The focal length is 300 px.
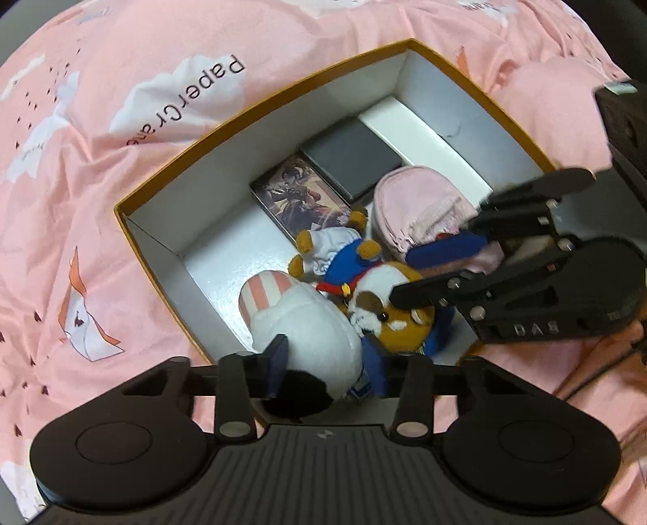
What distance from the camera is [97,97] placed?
0.788 feet

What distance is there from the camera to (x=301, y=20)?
0.270m

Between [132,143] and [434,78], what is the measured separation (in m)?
0.332

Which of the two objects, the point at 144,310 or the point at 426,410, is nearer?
the point at 426,410

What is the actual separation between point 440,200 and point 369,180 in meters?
0.066

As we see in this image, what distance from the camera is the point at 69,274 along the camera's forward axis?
238 mm

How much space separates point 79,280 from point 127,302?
3.09 inches

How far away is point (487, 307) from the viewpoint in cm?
11.7

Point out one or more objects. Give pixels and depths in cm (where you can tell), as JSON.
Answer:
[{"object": "brown plush toy", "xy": [380, 319], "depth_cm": 18.5}, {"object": "pink pouch", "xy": [412, 202], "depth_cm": 23.6}, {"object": "dark grey box", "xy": [352, 153], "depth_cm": 26.7}, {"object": "white plush toy", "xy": [307, 327]}, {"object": "orange-rimmed box", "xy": [259, 109], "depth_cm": 18.8}, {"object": "illustrated card box", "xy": [299, 198], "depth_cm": 26.1}]

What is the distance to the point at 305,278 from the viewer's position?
235 millimetres

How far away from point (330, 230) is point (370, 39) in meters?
0.267

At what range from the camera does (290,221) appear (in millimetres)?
256

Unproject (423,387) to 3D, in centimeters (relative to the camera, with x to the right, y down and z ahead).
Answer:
(2.9, 3.5, 8.0)

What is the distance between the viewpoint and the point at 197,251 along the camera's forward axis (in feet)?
0.867

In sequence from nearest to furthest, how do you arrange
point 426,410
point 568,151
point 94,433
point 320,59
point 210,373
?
point 94,433 → point 426,410 → point 210,373 → point 568,151 → point 320,59

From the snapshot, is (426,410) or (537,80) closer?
(426,410)

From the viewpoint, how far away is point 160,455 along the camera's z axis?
0.142 feet

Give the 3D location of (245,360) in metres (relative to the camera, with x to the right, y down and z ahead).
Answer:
(-0.029, 0.034, 0.103)
